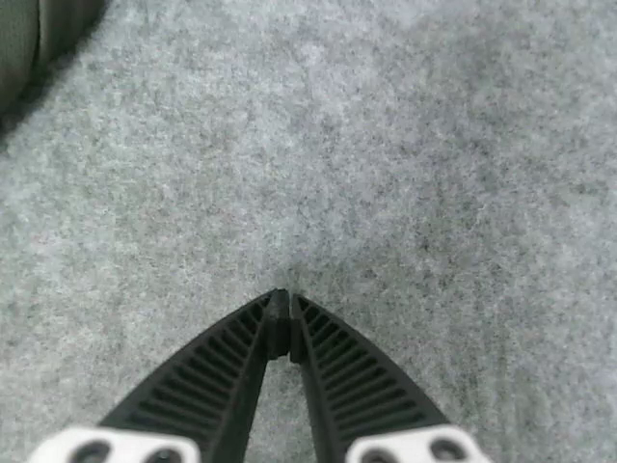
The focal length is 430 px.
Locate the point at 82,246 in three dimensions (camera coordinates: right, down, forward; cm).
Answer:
(-7.4, 0.5, 13.7)

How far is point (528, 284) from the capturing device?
14.1cm

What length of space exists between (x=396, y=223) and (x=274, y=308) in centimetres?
5.0

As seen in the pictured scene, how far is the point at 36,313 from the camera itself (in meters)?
0.13

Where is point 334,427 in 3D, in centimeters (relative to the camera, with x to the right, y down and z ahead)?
(0.3, 3.5, 7.9)

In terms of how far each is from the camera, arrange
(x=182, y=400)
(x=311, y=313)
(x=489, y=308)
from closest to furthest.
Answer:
(x=182, y=400)
(x=311, y=313)
(x=489, y=308)

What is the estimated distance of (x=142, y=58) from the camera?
0.14 meters

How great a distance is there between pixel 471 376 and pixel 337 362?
61 mm

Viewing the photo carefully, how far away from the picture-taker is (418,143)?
145 millimetres

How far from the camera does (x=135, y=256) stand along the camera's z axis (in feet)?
0.45

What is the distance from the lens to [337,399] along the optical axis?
0.283 feet

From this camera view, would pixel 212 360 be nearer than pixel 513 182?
Yes

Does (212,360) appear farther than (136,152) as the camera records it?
No

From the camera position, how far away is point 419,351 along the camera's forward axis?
0.450 ft

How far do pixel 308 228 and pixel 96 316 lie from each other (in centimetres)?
7.1

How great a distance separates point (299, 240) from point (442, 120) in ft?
0.21

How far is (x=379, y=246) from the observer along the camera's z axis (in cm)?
14.0

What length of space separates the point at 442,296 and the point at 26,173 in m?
0.14

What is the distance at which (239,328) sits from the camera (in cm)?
11.0

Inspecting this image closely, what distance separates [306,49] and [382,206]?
0.193 feet

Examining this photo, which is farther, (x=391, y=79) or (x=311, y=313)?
(x=391, y=79)

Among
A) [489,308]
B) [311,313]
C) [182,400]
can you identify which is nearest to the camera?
[182,400]

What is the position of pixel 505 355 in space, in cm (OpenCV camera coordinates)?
(5.9, 3.9, 13.8)
